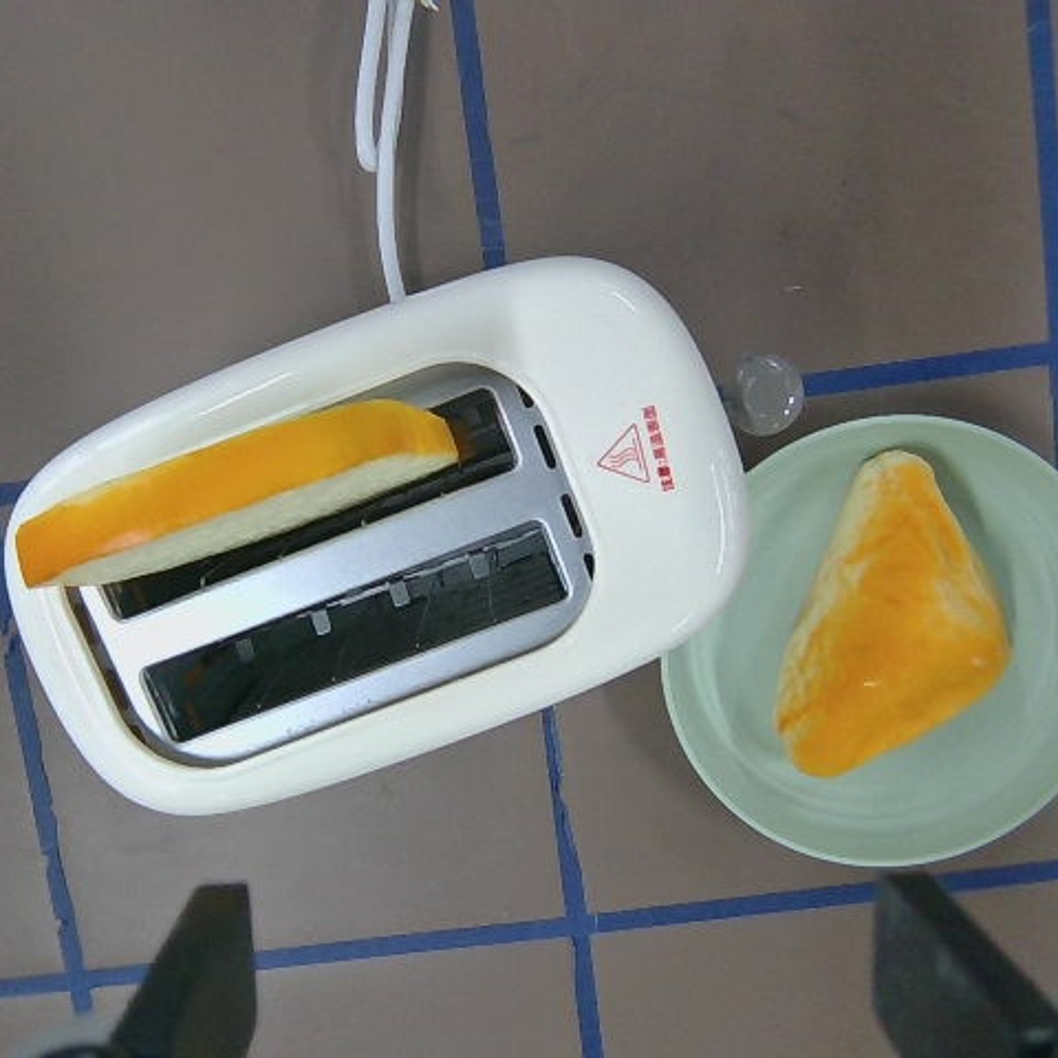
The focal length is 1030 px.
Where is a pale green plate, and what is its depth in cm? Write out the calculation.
Pixel: (1050, 794)
Endpoints: (810, 856), (1003, 435)
Size in the image = sqrt((1003 - 810)^2 + (856 - 435)^2) = 463 px
Actual size ≈ 20.0 cm
Distance from the camera = focal length * actual size / size in the image = 1030 * 20.0 / 463 = 44.5 cm
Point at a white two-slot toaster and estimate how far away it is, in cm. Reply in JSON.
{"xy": [653, 552], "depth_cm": 29.8}
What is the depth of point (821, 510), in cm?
45.1
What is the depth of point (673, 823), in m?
0.479
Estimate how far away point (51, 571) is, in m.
0.229
